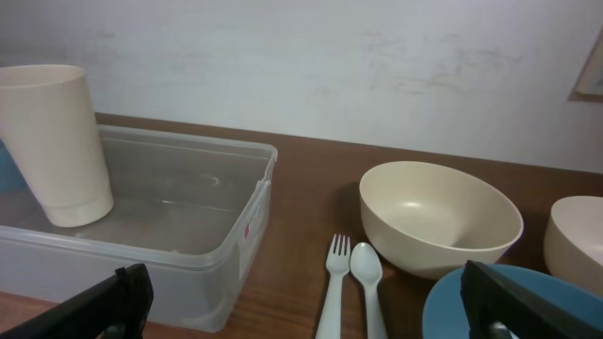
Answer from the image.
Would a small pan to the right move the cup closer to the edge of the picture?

Yes

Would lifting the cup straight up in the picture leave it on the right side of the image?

No

